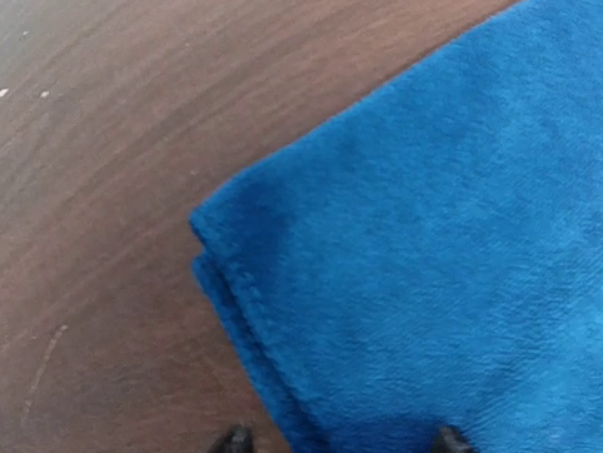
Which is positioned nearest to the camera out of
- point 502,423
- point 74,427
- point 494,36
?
point 502,423

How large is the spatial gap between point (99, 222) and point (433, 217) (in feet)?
0.396

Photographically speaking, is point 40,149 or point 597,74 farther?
point 40,149

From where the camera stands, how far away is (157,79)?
16.1 centimetres

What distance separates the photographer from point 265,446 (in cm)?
10.9

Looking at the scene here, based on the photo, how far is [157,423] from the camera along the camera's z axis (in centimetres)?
12.1

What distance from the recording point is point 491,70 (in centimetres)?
10.6

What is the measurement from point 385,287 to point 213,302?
49 mm

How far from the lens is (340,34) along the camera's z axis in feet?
0.452

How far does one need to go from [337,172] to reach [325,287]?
0.031 m

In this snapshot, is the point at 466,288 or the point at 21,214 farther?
the point at 21,214

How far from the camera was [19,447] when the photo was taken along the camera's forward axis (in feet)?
0.456

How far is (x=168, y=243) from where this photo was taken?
13.7 centimetres

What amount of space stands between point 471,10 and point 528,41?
0.097ft

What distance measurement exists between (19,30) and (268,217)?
0.259 meters

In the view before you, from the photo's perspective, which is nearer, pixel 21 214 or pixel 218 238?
pixel 218 238

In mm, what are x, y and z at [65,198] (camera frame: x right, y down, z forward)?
(-101, -12, 161)

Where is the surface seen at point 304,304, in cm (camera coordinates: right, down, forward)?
(0.1, 2.0, 10.8)

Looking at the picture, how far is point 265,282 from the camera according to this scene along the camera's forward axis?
11.2cm

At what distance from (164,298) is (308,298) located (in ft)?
0.172

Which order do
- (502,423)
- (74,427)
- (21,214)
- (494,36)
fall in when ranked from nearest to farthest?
(502,423), (494,36), (74,427), (21,214)

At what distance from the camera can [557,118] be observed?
9.8 cm

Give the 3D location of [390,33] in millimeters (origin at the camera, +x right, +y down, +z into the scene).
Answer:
(30, -66, 132)
